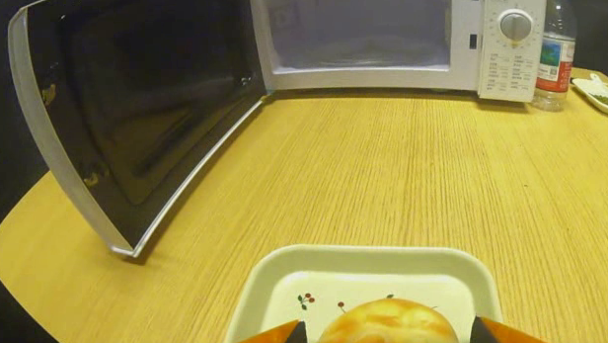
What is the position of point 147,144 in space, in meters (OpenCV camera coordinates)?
(-0.132, -0.027, 0.247)

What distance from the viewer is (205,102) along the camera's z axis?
329 millimetres

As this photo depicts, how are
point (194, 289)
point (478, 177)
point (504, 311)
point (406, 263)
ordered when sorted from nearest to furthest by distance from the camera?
point (504, 311) < point (406, 263) < point (194, 289) < point (478, 177)

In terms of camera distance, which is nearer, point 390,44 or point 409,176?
point 409,176

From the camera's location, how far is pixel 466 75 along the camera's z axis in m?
0.358

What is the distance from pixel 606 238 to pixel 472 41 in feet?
0.960

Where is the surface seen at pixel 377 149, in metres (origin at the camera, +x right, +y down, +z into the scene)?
(0.073, -0.026, 0.318)

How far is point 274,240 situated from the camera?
9.27 inches

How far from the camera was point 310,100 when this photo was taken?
47.4cm

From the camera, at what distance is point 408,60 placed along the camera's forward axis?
1.307ft

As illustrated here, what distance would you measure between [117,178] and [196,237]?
0.088 m

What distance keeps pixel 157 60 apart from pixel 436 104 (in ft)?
1.109

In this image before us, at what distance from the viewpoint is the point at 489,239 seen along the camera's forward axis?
18.9 centimetres

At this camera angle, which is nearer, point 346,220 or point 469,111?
point 346,220

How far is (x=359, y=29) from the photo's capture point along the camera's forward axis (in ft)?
1.275

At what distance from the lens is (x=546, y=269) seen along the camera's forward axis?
0.153 meters

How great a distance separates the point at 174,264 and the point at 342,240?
0.137 metres

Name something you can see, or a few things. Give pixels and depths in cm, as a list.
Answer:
- wooden table (491, 178): 24.5 cm
- microwave (397, 25): 36.8 cm
- bottle (557, 47): 29.1 cm
